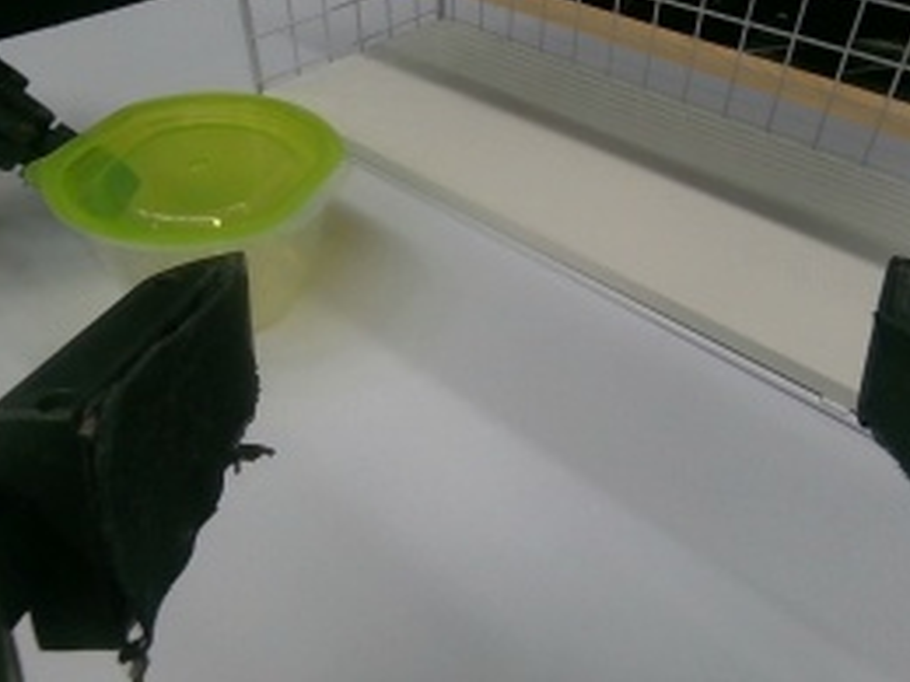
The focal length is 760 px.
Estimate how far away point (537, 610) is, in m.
0.217
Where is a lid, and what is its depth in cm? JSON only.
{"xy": [197, 169], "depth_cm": 31.3}
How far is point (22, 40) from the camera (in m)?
0.512
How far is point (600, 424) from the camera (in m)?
0.269
